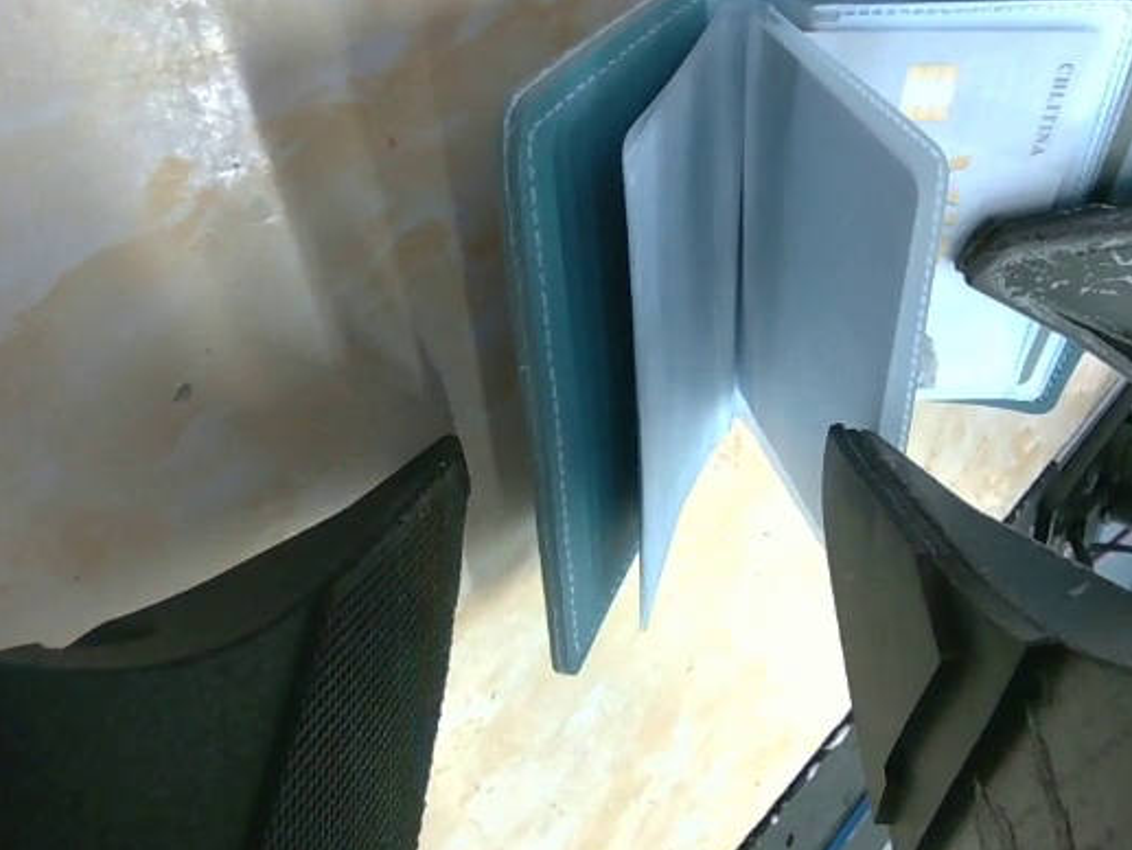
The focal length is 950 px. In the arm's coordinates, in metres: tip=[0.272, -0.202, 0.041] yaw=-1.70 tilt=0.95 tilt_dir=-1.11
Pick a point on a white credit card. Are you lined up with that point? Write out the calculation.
White credit card: pixel (1012, 86)
Where the gripper would land if lowered straight down: (650, 449)
Gap right in the image: about 0.060 m
Gap up in the image: about 0.052 m
Image right, in the arm's axes = (cos(yaw), sin(yaw)) = (cos(-1.70), sin(-1.70)) = (-0.129, -0.992)
Image up, in the arm's axes = (-sin(yaw), cos(yaw)) = (0.992, -0.129)
Move = gap right * image right + gap up * image up = 0.060 * (-0.129, -0.992) + 0.052 * (0.992, -0.129) = (0.044, -0.066) m
Goal = tip + move = (0.272, -0.202) + (0.044, -0.066) = (0.316, -0.268) m
Length of the move = sqrt(0.044^2 + (-0.066)^2) = 0.079 m
Lined up (within 0.02 m)? 0.079 >= 0.02, so no
